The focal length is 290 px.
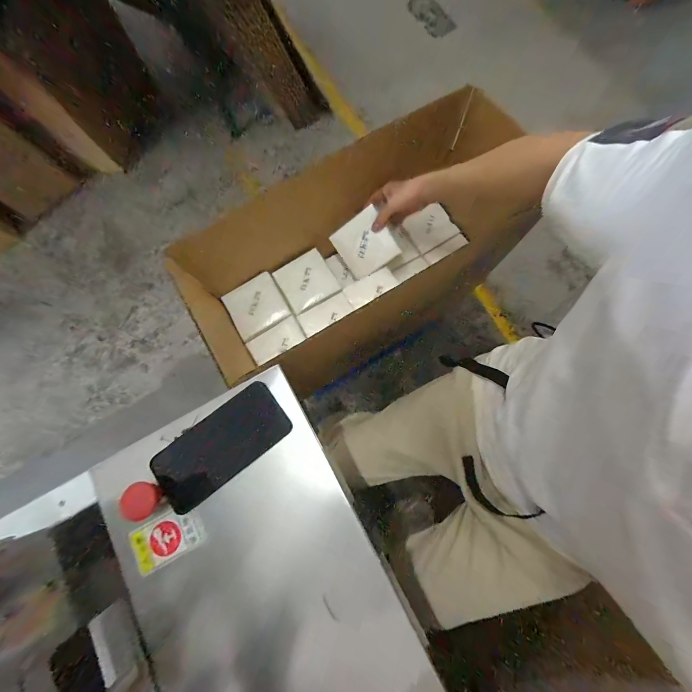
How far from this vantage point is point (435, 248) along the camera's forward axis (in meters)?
0.74

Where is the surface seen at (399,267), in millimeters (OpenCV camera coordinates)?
(136, -200, 747)

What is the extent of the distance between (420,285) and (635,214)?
232mm

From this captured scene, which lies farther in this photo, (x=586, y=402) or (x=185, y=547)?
(x=185, y=547)

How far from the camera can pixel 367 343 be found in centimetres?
42.5

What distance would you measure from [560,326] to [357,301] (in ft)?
1.29

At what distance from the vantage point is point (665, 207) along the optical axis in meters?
0.19

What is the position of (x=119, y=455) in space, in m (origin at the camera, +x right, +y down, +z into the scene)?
(-0.276, 0.134, 0.356)

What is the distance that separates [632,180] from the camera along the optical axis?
22.6 cm

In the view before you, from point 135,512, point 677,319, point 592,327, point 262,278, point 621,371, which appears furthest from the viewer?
point 262,278

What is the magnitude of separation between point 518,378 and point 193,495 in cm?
45.8

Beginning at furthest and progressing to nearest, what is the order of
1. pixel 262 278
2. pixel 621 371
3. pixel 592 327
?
1. pixel 262 278
2. pixel 592 327
3. pixel 621 371

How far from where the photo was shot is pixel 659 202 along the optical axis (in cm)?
19.8

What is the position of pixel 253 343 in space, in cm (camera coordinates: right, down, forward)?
(-19.8, -0.6, 62.6)

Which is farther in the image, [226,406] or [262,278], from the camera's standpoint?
[262,278]

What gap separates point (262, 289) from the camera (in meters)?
0.65

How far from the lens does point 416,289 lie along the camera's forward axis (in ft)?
1.39

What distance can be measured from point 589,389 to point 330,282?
1.672 feet

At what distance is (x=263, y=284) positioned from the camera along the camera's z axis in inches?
25.56

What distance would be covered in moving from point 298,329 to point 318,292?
97 mm

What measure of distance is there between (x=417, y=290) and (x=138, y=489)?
425mm

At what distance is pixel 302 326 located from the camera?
64.1 centimetres

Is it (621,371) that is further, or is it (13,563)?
(13,563)
